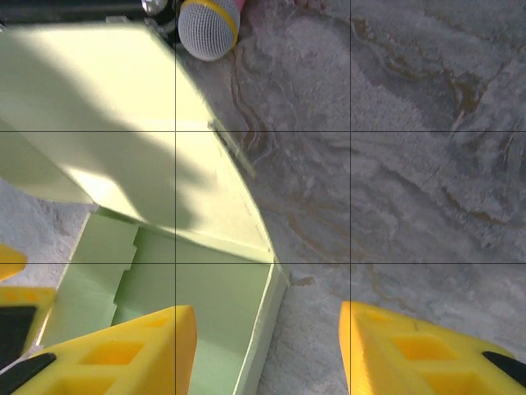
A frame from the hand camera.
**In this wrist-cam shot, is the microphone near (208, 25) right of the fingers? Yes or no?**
no

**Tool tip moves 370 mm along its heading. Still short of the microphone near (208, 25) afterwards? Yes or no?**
no

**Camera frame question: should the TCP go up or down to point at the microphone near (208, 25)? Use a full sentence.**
For pointing at the microphone near (208, 25), the required shift in the wrist image is up.

